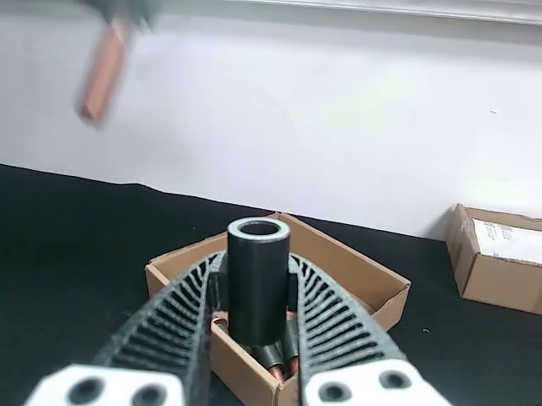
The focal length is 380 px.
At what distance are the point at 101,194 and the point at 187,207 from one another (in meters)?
0.138

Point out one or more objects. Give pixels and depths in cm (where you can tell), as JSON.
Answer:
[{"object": "sleeve", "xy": [257, 279], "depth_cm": 11.5}, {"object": "cardboard box", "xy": [356, 271], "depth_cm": 35.3}, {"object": "bolt", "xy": [102, 72]}, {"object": "white wall", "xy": [339, 110], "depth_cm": 43.5}]

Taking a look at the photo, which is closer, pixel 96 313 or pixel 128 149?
pixel 96 313

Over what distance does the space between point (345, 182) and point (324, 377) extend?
39.9 centimetres

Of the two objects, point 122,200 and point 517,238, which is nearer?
point 517,238

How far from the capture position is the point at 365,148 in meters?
0.443

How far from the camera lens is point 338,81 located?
425 millimetres

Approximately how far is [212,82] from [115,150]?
0.181 m

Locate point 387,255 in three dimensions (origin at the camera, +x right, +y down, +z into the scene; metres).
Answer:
(0.135, 0.064, 0.434)

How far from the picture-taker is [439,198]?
443 mm

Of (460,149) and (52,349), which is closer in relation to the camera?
(52,349)

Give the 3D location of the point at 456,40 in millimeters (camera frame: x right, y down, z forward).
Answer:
(187, -156, 382)

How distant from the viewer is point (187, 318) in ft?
0.322

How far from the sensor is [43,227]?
0.484 meters

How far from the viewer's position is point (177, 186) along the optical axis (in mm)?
543

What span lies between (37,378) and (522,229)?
18.39 inches

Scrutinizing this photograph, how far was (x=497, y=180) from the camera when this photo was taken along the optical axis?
0.422m

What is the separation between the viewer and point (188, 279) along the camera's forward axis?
115 millimetres
